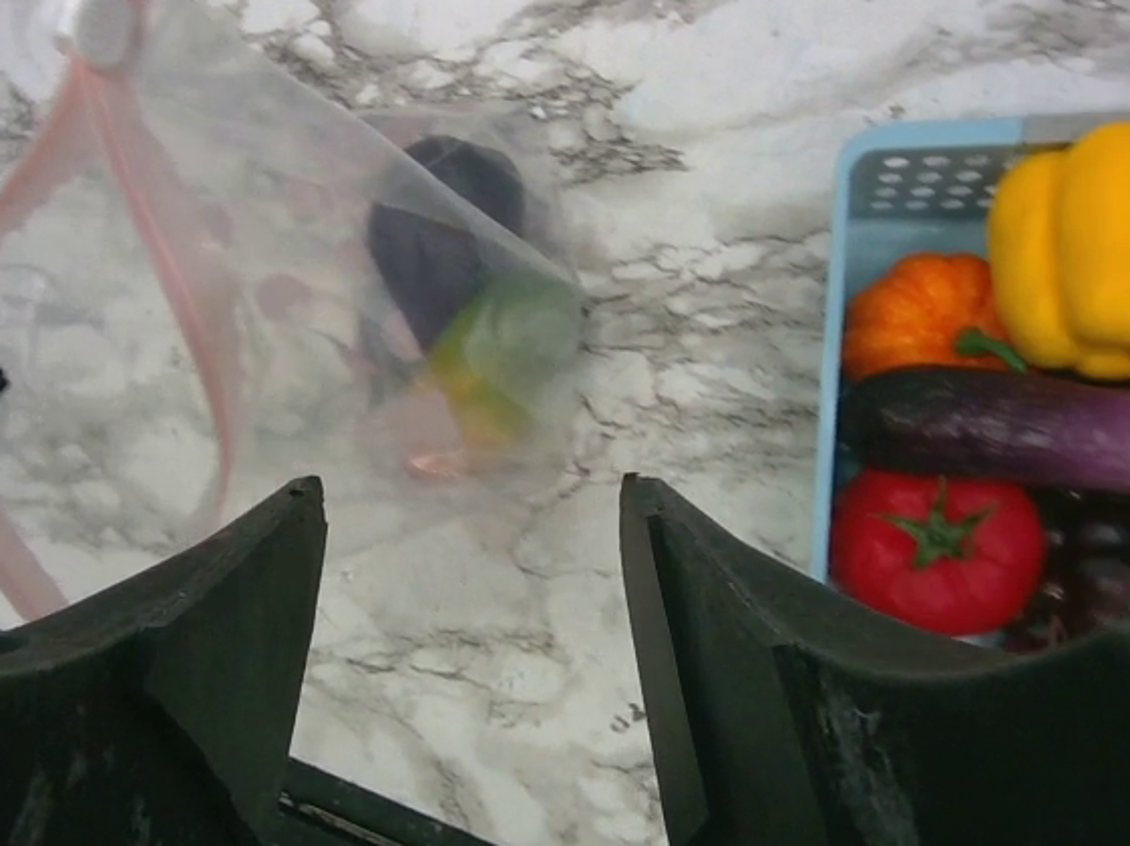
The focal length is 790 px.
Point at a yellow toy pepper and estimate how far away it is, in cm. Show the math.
Position in the image: (1066, 224)
Edges: (1066, 149), (1066, 366)
Apparent size = 366 - 149 = 217 px
Actual size ≈ 7.9 cm
Distance from the camera = focal length × actual size / apparent size = 790 × 7.9 / 217 = 28.8 cm
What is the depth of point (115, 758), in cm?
7.1
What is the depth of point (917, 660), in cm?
6.4
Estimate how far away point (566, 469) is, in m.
0.425
